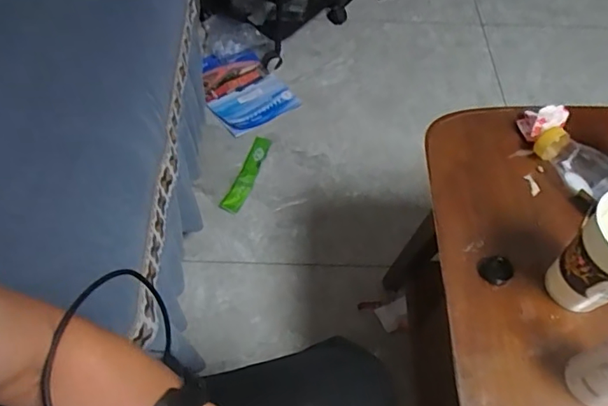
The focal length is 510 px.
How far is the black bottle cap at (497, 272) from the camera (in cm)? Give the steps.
Opposite edges: (477, 271), (514, 271)
Real size ~ 4.0 cm
Size in the image = 514 - 477 = 37 px
Depth = focal length * real size / size in the image = 510 * 4.0 / 37 = 55.1 cm
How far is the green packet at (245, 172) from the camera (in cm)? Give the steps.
Opposite edges: (267, 138), (227, 211)
Real size ~ 19.3 cm
Size in the image = sqrt((267 - 227)**2 + (211 - 138)**2) = 83 px
Depth = focal length * real size / size in the image = 510 * 19.3 / 83 = 118.6 cm
